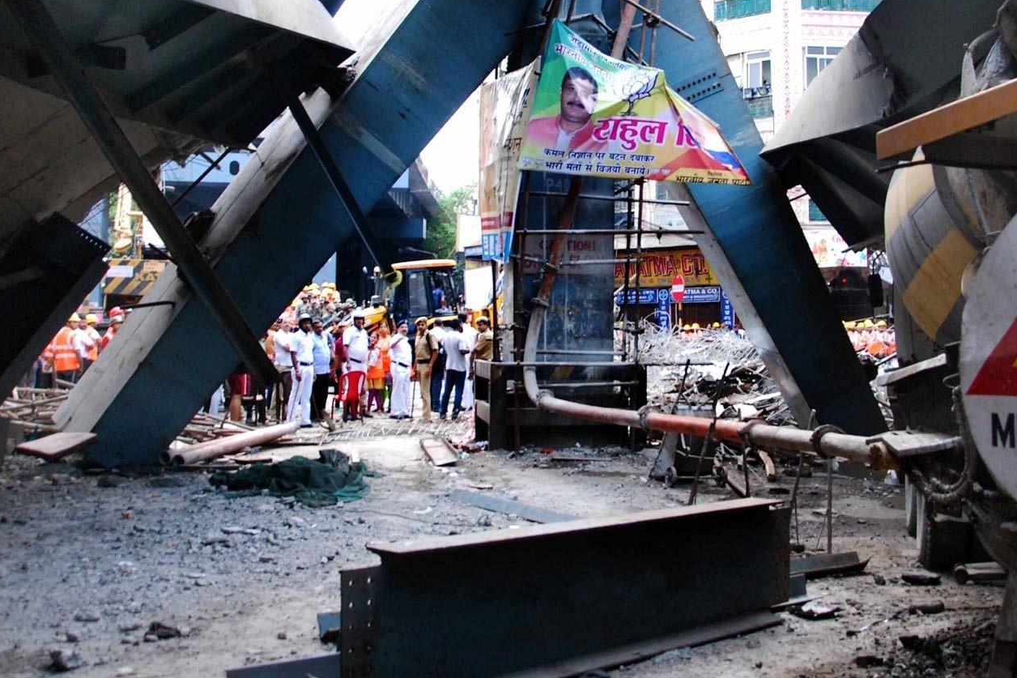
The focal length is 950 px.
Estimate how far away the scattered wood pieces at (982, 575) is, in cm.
545.7
